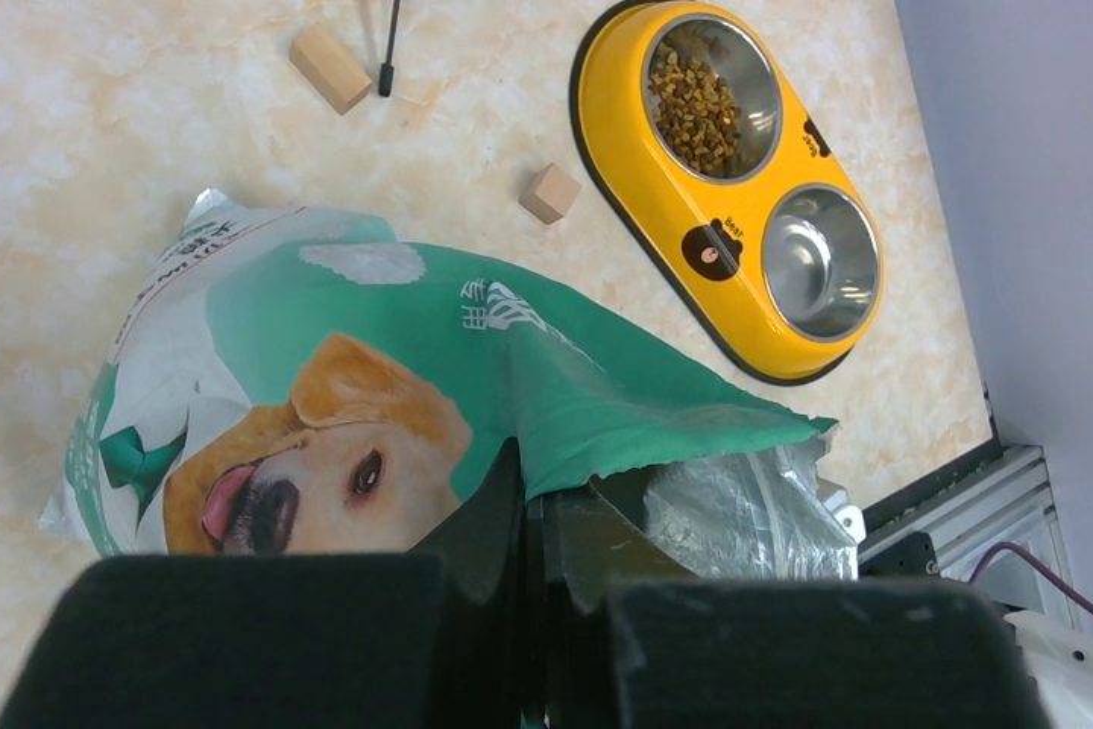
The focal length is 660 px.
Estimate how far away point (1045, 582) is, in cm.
75.5
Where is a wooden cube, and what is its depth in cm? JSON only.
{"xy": [548, 198], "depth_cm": 48.8}
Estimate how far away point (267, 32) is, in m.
0.440
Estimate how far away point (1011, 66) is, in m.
0.665
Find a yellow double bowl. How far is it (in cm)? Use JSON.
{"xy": [758, 239], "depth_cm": 54.5}
